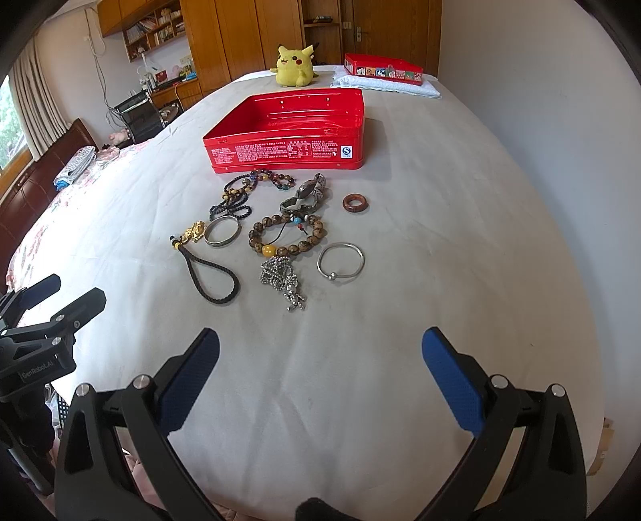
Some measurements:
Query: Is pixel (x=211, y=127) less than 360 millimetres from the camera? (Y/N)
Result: N.
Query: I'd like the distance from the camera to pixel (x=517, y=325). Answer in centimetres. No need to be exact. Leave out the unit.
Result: 19
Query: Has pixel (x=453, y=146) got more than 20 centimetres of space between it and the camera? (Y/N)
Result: Y.
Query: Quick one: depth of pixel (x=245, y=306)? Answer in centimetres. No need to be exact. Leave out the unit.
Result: 22
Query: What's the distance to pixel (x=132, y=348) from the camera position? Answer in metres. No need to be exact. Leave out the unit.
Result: 0.20
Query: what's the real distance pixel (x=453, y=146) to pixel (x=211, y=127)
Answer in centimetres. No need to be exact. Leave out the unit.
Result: 56
